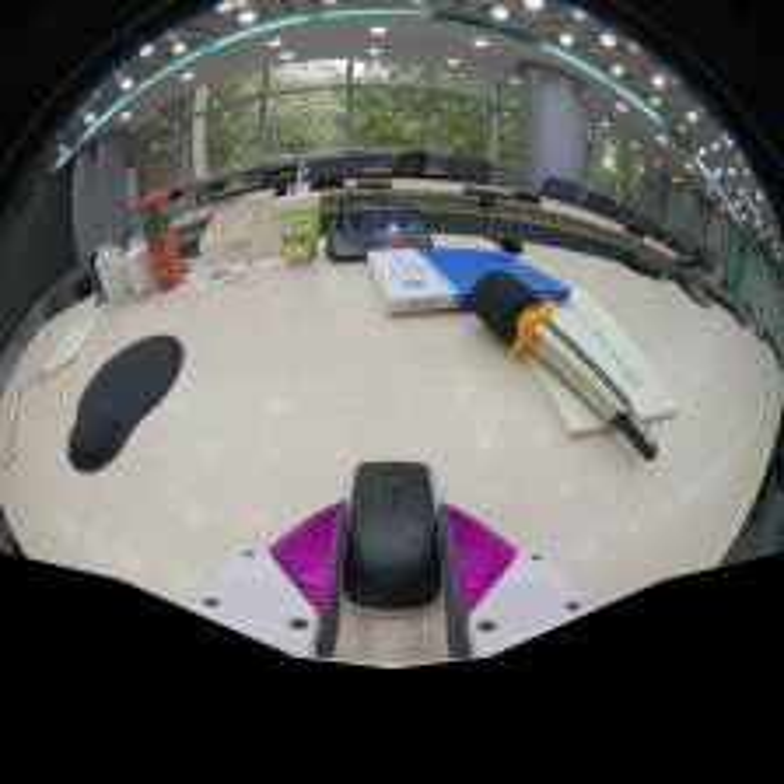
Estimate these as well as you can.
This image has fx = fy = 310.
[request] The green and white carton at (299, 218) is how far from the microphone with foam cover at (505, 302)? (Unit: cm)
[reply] 36.2 cm
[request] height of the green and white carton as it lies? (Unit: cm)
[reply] 12.8 cm
